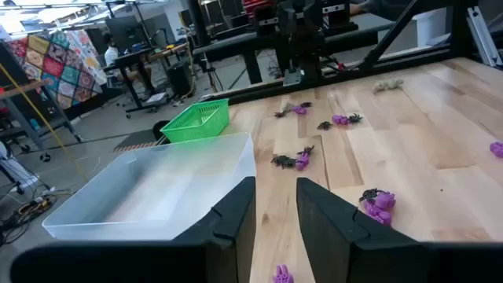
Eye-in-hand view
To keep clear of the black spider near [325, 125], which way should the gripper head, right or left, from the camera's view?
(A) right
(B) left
(B) left

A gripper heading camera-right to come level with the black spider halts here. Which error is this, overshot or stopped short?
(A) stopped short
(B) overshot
(A) stopped short

